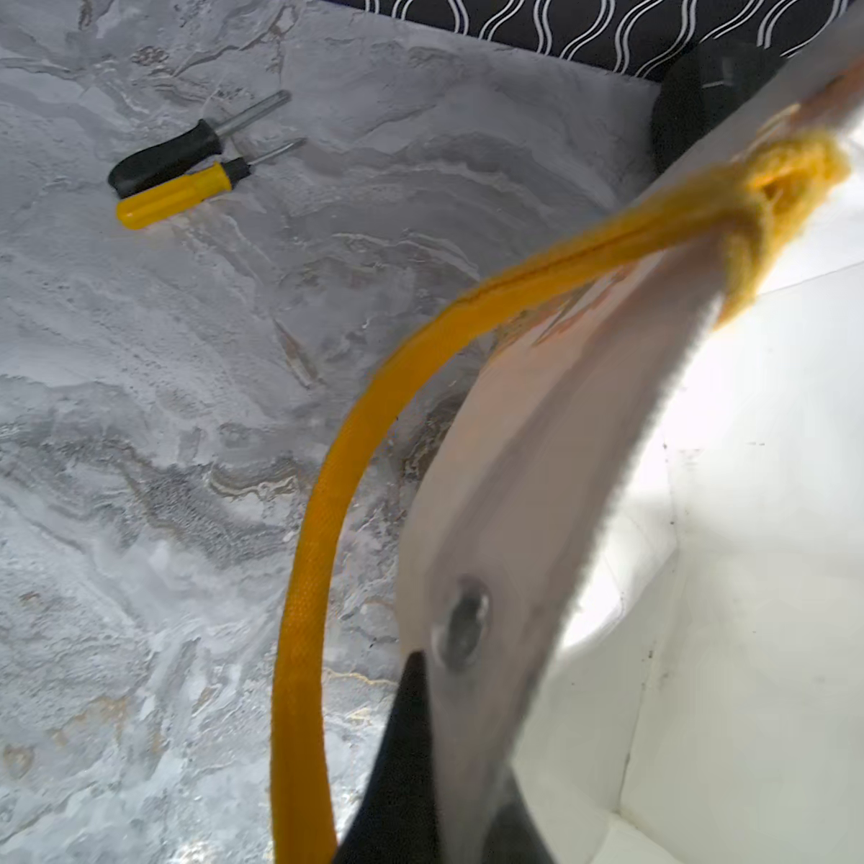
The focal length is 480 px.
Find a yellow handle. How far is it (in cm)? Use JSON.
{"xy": [161, 202], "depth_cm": 32.2}
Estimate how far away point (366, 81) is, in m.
0.39
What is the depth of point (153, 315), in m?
0.32
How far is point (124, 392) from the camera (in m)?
0.30
